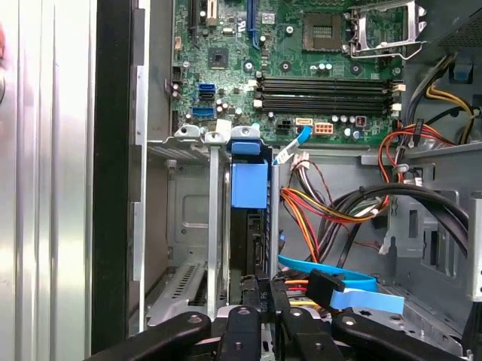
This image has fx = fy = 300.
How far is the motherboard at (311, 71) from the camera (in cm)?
31.6
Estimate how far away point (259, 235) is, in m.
0.180
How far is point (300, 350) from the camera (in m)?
0.085
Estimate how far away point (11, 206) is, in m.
0.331
